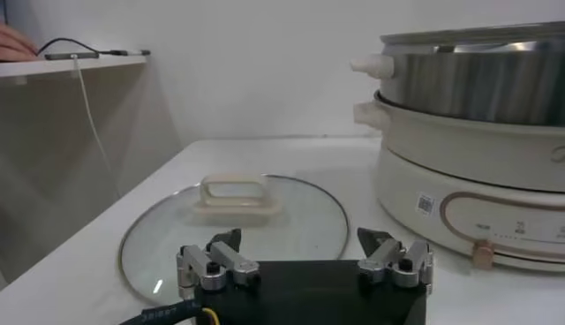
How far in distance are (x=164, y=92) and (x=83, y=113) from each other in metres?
0.246

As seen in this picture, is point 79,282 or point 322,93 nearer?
point 79,282

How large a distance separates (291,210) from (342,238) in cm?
8.9

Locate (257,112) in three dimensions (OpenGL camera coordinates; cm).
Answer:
(-6.8, 12.8, -70.6)

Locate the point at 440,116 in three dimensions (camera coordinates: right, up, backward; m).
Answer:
(0.143, 0.045, -0.265)

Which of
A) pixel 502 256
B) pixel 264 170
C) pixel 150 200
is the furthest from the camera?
pixel 264 170

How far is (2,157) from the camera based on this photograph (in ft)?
2.771

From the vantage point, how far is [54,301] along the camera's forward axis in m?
0.277

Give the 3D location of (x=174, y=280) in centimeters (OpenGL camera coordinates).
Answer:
(-11.4, -11.8, -29.5)

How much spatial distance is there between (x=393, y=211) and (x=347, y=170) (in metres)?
0.169

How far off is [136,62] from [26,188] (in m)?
0.602

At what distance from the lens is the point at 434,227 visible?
0.307 metres

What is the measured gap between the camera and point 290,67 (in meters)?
0.656

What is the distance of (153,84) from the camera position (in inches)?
27.87

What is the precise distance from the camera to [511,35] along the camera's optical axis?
8.38 inches

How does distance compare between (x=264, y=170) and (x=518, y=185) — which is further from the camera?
(x=264, y=170)

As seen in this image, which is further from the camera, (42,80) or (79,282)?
(42,80)

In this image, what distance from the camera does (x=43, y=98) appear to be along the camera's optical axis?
756 mm

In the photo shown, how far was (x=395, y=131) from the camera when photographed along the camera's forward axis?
327 mm

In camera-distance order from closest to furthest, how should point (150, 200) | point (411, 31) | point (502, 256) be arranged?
1. point (502, 256)
2. point (150, 200)
3. point (411, 31)

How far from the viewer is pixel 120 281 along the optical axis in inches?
11.71

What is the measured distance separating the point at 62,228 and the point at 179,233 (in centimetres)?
82.2

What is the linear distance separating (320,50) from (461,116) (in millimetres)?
441
